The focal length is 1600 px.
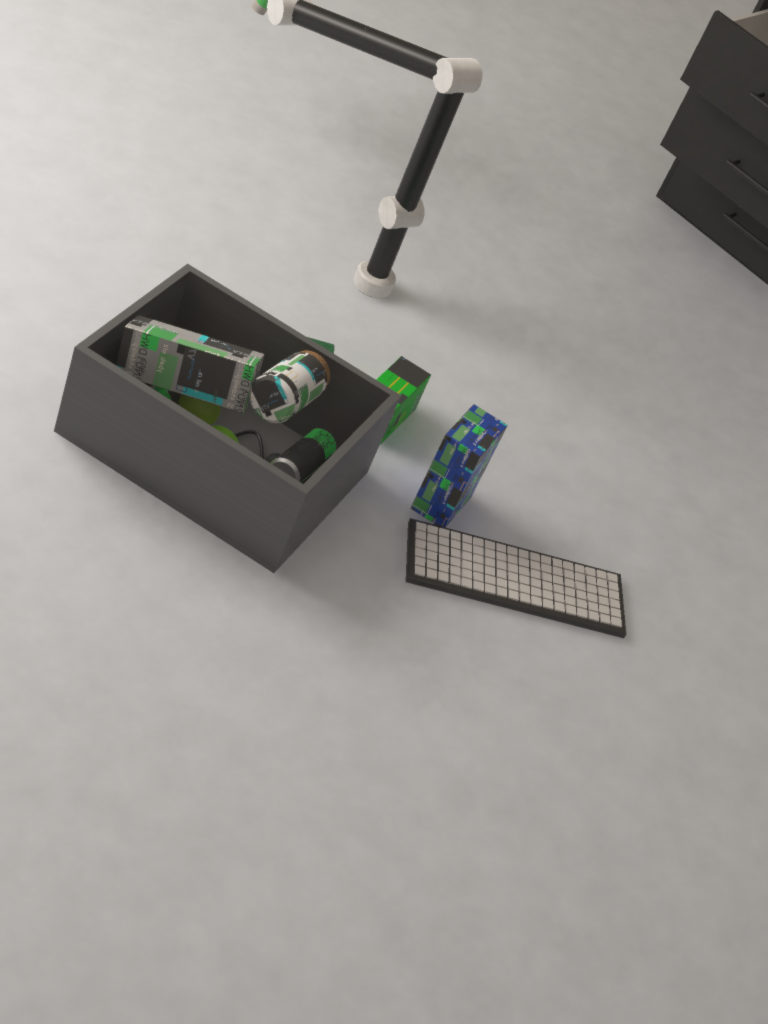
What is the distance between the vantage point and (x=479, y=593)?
243.6 centimetres

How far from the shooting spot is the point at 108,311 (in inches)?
103.88

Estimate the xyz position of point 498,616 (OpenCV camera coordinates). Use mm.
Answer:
(174, 159, 2435)

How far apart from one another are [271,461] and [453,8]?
179.4 centimetres

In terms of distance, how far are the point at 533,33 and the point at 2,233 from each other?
1.68 metres

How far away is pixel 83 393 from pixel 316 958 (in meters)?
0.89

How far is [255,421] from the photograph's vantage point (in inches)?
100.86

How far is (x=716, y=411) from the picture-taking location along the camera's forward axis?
9.843 feet

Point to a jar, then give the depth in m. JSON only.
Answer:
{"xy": [289, 386], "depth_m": 2.327}

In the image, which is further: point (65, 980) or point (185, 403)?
point (185, 403)

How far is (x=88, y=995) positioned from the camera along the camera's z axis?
71.02 inches

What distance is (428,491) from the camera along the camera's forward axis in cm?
250.4

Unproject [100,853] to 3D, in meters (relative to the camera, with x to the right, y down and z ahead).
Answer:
(-0.342, 0.412, 1.934)

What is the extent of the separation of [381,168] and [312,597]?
47.27 inches

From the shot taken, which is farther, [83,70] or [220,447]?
[83,70]

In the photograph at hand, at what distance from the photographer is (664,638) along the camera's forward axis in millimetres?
2520

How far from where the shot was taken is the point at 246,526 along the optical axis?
2.32 metres

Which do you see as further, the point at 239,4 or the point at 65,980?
the point at 239,4

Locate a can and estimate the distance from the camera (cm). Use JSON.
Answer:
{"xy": [306, 455], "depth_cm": 240.1}
